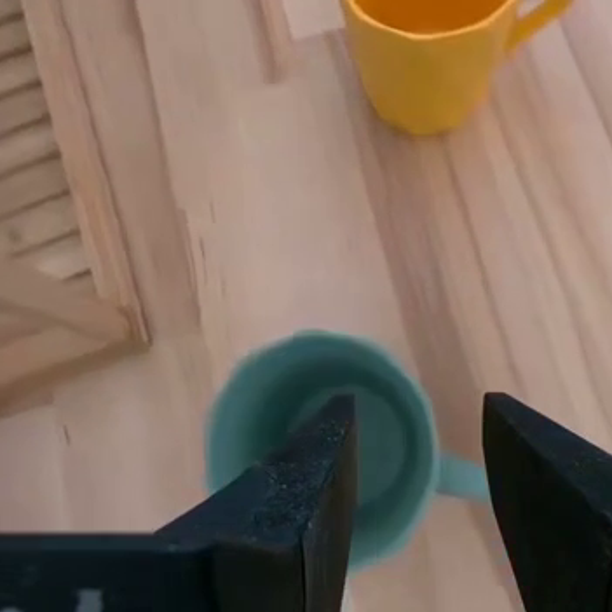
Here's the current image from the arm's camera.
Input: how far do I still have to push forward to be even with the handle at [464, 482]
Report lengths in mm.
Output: About 85 mm.
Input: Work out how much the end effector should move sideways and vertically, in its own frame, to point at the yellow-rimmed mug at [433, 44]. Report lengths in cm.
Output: Right 1.6 cm, up 8.1 cm.
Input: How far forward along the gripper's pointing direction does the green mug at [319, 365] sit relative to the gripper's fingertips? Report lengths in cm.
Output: About 13.8 cm.
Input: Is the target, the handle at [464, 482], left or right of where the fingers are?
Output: Right.
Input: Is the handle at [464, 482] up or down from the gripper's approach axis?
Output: Down.
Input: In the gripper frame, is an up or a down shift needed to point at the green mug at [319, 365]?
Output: Down.
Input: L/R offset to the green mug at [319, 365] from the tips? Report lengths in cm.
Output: Left 3.4 cm.
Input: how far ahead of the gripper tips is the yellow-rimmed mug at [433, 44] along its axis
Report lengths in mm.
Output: About 175 mm.
